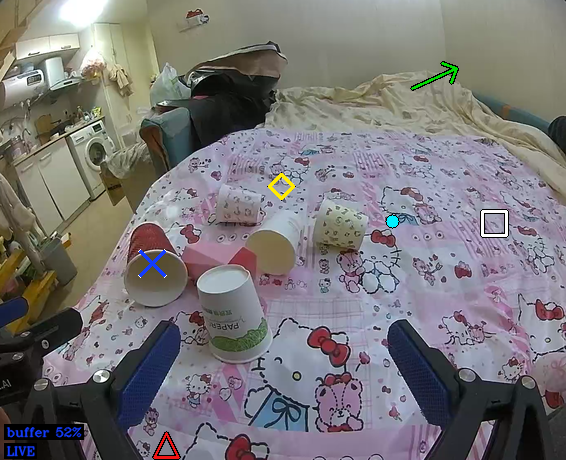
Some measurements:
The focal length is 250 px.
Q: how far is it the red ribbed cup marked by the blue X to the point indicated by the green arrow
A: The distance is about 199.4 centimeters.
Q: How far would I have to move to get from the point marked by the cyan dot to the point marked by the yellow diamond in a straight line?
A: It comes to 26.6 centimeters.
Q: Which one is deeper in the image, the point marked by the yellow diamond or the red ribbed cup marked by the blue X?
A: The point marked by the yellow diamond is further.
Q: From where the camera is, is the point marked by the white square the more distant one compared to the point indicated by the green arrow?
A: no
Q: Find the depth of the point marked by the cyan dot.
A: It's roughly 42.0 centimeters from the lens.
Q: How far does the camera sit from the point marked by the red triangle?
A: Roughly 14.8 centimeters.
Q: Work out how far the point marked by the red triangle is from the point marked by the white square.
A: My estimate is 59.2 centimeters.
